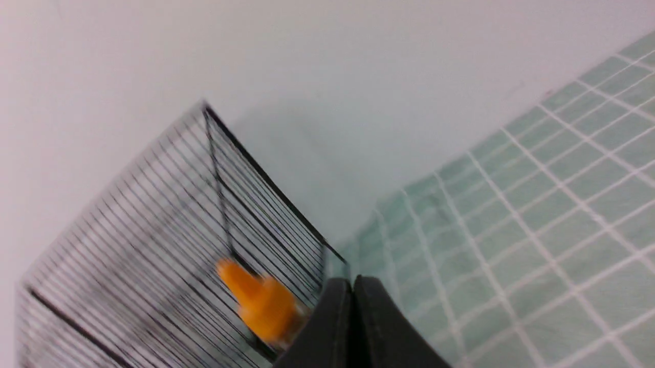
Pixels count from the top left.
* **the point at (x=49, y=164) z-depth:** 53.7 centimeters
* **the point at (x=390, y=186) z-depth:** 57.2 centimeters
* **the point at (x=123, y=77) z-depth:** 50.4 centimeters
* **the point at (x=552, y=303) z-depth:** 33.8 centimeters
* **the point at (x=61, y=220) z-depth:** 56.0 centimeters
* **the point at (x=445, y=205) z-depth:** 51.2 centimeters
